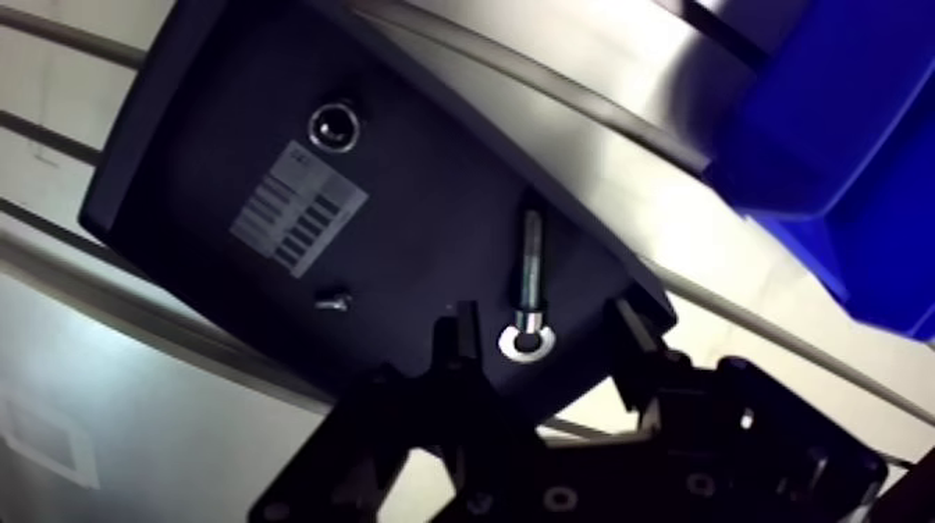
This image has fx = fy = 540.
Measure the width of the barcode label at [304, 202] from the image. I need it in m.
0.037 metres
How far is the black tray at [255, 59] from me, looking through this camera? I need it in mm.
169 millimetres
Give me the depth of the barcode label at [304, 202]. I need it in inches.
7.8 inches
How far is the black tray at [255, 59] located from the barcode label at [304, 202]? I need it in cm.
5.8 centimetres
